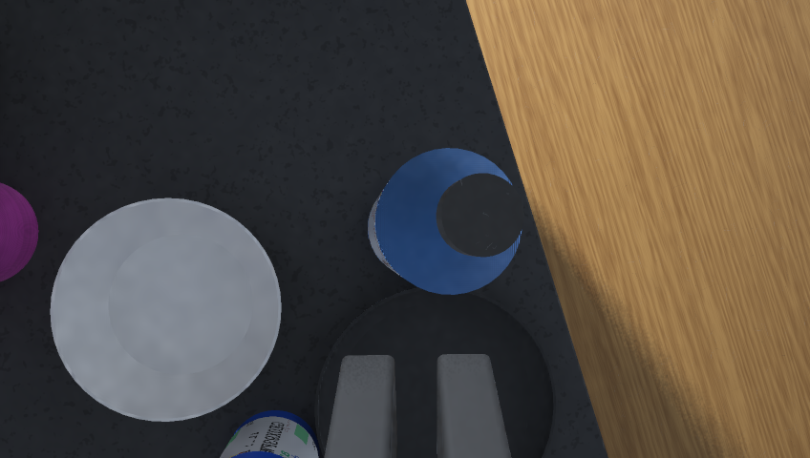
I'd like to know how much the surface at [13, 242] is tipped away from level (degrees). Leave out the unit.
88
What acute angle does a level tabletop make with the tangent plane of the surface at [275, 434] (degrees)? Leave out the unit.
90
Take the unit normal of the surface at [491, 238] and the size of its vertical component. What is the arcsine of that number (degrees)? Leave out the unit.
90
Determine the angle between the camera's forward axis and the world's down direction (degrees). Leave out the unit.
6
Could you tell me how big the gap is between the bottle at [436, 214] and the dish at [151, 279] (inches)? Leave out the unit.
2.6
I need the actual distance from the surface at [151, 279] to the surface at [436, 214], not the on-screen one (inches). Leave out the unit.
10.1
